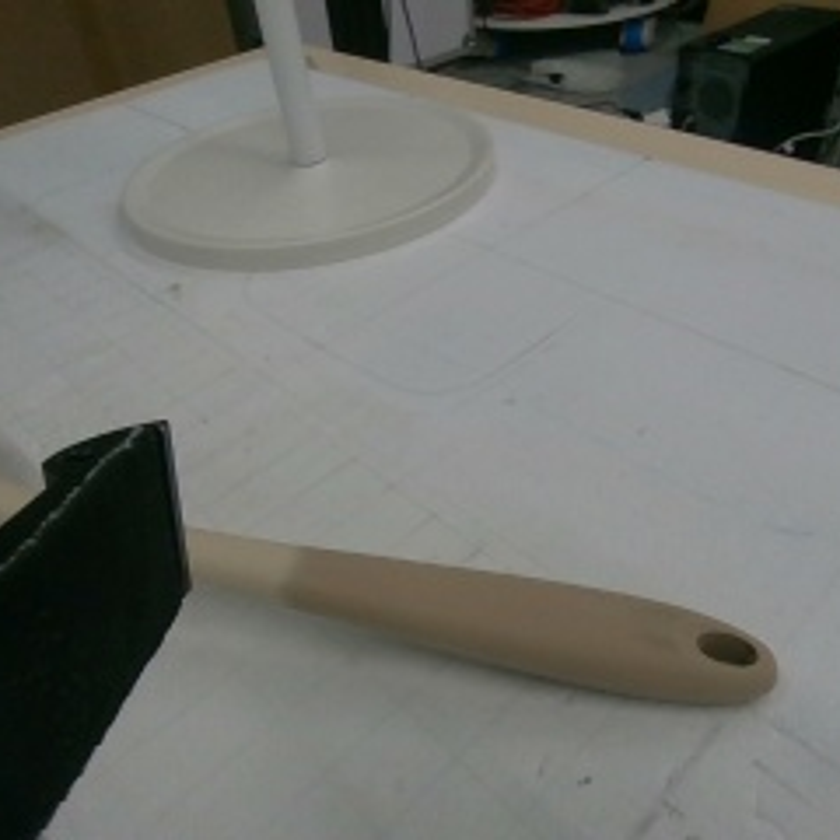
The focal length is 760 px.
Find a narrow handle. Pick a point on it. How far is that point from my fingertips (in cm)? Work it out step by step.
Where the fingertips would meet: at (511, 463), depth ≈ 11.2 cm
Narrow handle: at (596, 638), depth ≈ 17.7 cm
Ahead = object depth − fingertip depth = 17.7 − 11.2 = 6.5 cm
Right of the fingertips ≈ 2.5 cm
Down from the fingertips ≈ 4.5 cm
Distance = √(ahead² + right² + down²) = √(6.5² + 2.5² + 4.5²) = 8.3 cm
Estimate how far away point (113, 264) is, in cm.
37.9
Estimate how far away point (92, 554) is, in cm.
7.2
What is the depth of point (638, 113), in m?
2.215
